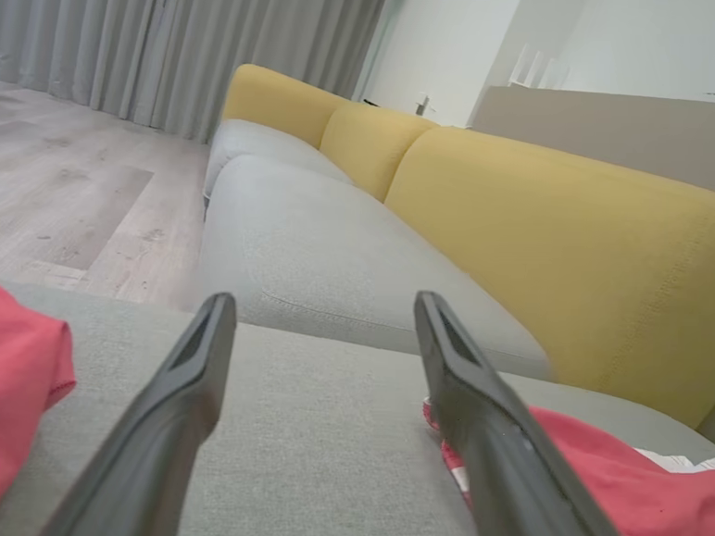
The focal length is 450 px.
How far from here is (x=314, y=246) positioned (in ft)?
2.466

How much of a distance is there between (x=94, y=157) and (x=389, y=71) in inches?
72.45

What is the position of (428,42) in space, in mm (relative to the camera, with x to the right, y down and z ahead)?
(381, -1221, 2479)

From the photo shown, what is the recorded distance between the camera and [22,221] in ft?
3.876

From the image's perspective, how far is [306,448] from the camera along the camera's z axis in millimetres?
275

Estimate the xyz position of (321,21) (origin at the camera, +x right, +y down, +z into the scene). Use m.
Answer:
(-0.261, -1.808, 3.305)

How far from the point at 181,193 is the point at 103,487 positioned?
2.068 m

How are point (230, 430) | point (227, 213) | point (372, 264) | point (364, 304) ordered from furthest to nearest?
point (227, 213)
point (372, 264)
point (364, 304)
point (230, 430)

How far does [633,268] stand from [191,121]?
3228mm

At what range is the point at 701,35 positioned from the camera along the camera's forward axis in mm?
1390

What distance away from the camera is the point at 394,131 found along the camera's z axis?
177.7cm

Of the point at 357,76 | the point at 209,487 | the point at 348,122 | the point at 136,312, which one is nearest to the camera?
the point at 209,487

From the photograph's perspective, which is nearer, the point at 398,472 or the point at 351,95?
the point at 398,472

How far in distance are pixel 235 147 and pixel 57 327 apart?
157.0cm

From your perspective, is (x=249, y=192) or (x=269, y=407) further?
(x=249, y=192)

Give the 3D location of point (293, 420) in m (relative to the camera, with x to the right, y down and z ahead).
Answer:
(-0.042, 0.101, 0.295)

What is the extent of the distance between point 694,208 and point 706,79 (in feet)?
2.961

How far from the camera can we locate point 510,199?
106.9 centimetres

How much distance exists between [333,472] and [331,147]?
235.8 cm

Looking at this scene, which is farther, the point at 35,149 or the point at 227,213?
the point at 35,149

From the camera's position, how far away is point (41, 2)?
108.15 inches

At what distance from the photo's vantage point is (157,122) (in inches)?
126.83

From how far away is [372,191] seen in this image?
1.782 m
